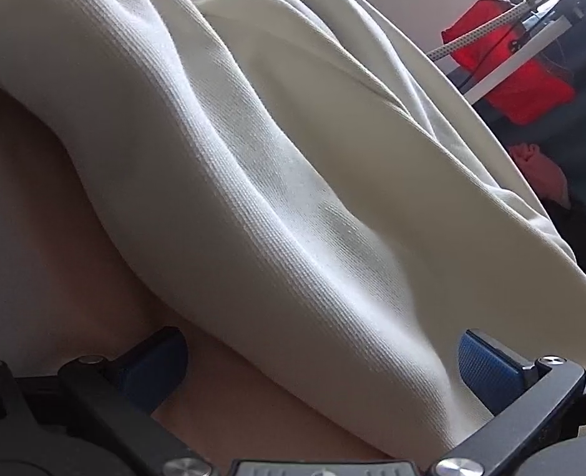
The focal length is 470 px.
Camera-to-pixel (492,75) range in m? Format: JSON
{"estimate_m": 1.03}
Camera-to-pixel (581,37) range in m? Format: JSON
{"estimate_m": 1.26}
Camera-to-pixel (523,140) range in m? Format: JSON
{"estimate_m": 1.49}
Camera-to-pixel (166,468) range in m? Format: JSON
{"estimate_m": 0.07}
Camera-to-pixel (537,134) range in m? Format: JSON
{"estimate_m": 1.47}
